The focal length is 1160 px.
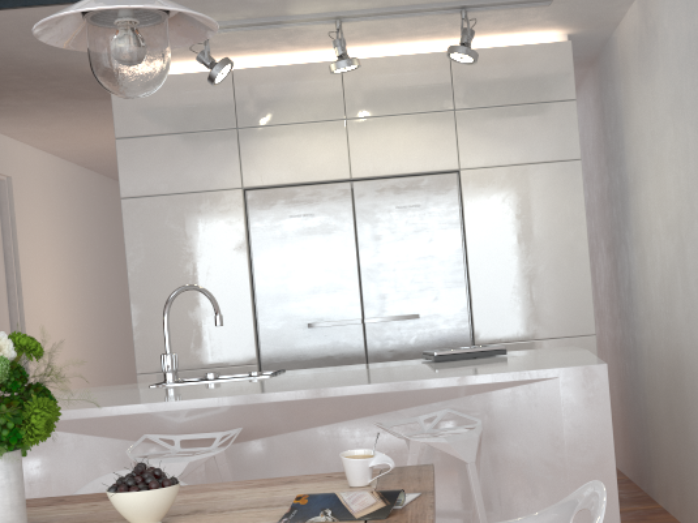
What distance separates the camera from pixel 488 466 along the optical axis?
4065 millimetres

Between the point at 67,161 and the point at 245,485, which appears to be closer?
the point at 245,485

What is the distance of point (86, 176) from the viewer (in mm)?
9737

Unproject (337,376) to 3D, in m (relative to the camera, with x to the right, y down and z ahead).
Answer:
(-0.04, 0.44, 4.42)

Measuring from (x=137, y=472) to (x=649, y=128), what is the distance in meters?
3.75

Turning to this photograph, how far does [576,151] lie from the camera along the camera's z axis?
5971 millimetres

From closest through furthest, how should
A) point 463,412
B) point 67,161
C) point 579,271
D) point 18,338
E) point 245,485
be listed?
point 18,338 → point 245,485 → point 463,412 → point 579,271 → point 67,161

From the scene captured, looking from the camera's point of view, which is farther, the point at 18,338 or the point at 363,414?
the point at 363,414

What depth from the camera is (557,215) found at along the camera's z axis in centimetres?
596

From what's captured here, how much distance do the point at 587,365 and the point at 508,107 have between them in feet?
7.51

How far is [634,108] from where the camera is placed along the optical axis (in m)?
5.74

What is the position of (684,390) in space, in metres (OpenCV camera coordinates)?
(1.50, 0.58, 5.06)

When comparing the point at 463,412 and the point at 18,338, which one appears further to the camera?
the point at 463,412

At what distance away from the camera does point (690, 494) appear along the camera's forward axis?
508 centimetres

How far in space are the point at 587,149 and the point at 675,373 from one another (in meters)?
2.55

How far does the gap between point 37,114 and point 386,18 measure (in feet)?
9.17

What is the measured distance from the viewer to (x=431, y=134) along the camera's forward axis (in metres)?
6.03

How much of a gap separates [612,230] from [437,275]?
4.30ft

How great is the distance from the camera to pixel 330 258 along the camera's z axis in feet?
19.9

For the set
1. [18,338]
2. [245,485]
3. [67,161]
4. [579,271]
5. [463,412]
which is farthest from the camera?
[67,161]

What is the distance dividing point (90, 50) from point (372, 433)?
82.7 inches

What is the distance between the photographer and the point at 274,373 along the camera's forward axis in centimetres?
472

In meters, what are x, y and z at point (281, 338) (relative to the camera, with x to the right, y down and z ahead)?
(-0.35, 0.40, 6.05)
